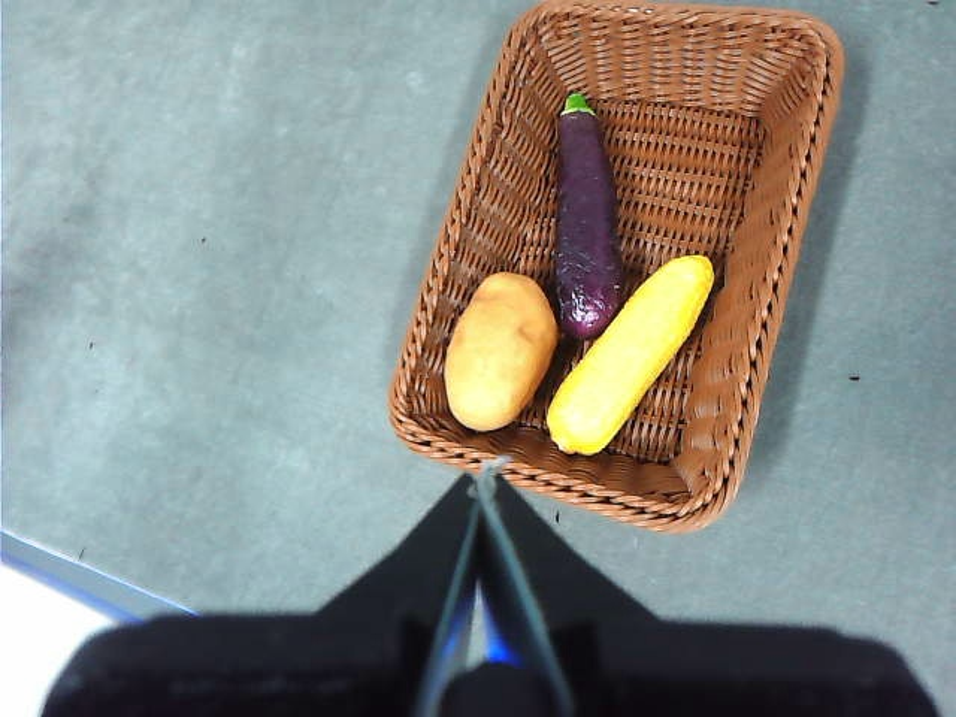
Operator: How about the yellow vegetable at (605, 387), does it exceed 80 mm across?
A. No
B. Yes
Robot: A.
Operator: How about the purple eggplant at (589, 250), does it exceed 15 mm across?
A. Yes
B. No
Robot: A.
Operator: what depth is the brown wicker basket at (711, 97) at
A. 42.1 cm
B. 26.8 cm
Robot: A.
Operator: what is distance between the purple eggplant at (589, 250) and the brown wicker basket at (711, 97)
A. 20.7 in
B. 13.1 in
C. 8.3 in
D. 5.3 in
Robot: D.
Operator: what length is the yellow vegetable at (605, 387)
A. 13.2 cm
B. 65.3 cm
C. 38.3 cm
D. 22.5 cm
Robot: A.
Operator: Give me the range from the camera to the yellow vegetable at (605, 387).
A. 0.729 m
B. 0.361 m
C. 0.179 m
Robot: B.
